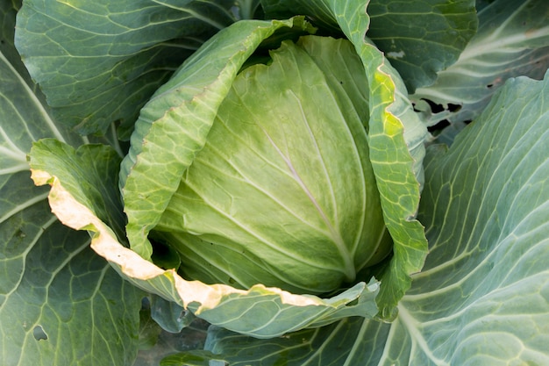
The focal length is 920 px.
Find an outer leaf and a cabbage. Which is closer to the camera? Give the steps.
Outer leaf: pixel (167, 283), depth ≈ 54.9 cm
Cabbage: pixel (284, 178), depth ≈ 62.3 cm
Compare the depths: 54.9 < 62.3
Closer: outer leaf
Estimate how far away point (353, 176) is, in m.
0.635
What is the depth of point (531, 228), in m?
0.548
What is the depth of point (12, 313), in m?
0.659
